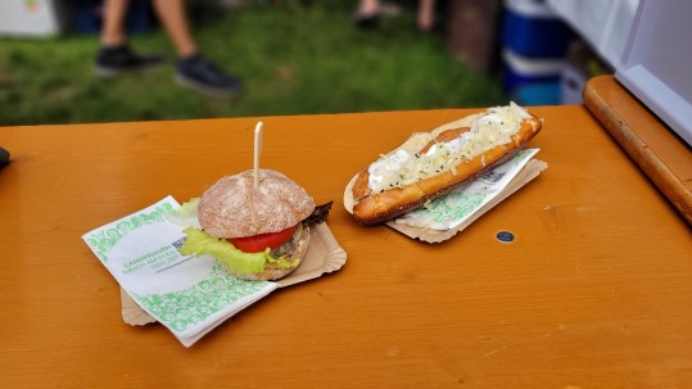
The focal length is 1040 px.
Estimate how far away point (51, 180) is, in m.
1.05
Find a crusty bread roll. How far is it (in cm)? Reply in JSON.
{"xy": [437, 162], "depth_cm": 100.7}
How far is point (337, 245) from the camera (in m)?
0.95
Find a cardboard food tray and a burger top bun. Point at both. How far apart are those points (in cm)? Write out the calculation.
Cardboard food tray: pixel (308, 270), depth ≈ 92.6 cm
Burger top bun: pixel (253, 204), depth ≈ 90.4 cm
Difference across the image ≈ 7.5 cm
Depth difference = 92.6 − 90.4 = 2.2 cm
Straight-line distance = √(difference across the image² + depth difference²) = √(7.5² + 2.2²) = 7.8 cm
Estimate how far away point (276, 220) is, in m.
0.90
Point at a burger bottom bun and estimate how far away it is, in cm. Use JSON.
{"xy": [275, 267], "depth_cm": 90.7}
